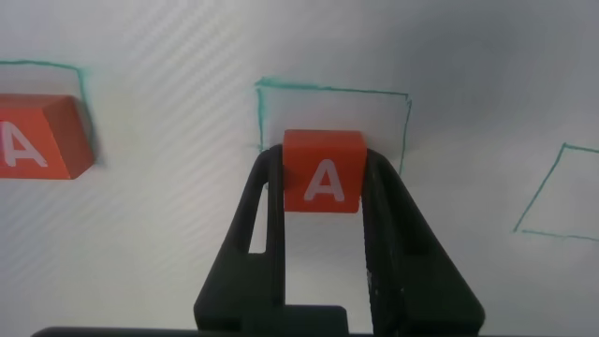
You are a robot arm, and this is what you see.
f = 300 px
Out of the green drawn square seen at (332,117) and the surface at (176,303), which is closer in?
It's the green drawn square seen at (332,117).
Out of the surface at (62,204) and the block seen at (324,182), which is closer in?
It's the block seen at (324,182).
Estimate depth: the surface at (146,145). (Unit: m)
Depth: 0.124 metres.
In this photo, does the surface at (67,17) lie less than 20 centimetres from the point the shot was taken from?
yes
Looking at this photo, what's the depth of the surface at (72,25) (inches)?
4.0 inches, roughly.
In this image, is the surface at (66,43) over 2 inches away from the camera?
yes
